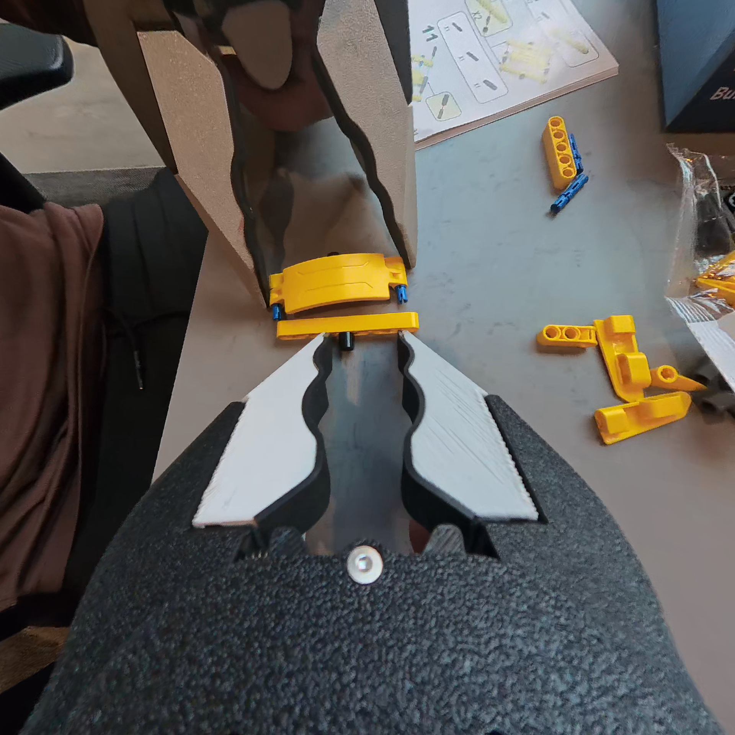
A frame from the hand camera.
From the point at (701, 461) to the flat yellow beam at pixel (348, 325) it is 16.0 cm.
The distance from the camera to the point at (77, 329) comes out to 24.4 cm.
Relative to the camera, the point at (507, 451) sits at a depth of 7.8 cm.
